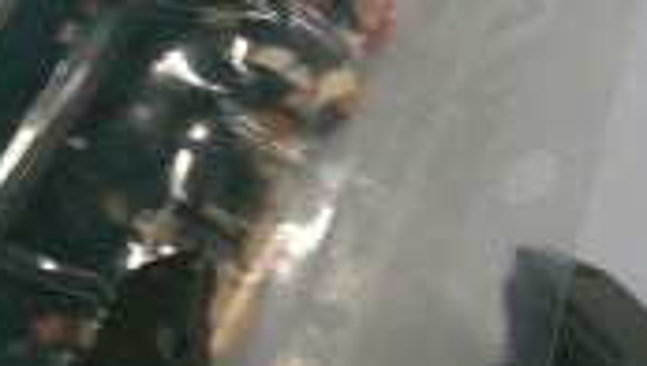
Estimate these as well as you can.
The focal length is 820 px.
Figure out whether point column 117, row 143 or point column 473, row 72 is nearer the camera. -> point column 117, row 143
camera to point column 645, row 72 distance pls
[cm] -> 14.7 cm
Work out how far point column 334, row 91 is from point column 473, row 72. [cm] -> 2.9 cm
Guess how far point column 177, row 28 is from the lens. [cm] -> 14.0 cm
What's the distance to point column 334, row 91 from the camera position, in cm? -> 13.9 cm
